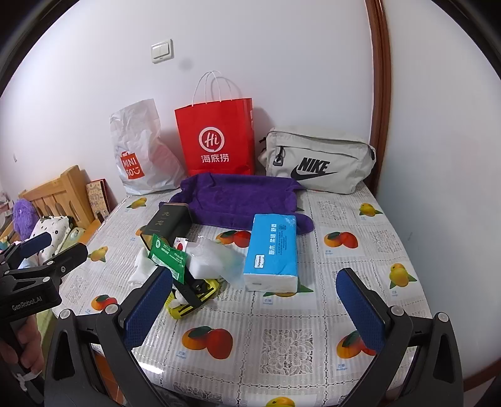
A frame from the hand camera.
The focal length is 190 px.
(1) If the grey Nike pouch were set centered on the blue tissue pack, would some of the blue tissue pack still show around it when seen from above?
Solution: No
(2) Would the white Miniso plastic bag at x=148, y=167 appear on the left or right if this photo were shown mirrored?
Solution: Right
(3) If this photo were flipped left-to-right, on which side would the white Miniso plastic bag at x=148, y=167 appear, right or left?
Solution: Right
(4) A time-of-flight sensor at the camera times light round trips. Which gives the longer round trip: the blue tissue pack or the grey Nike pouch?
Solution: The grey Nike pouch
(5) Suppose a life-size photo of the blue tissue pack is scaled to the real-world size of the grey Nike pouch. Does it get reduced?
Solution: No
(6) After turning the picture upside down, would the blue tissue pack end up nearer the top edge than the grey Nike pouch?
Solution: Yes
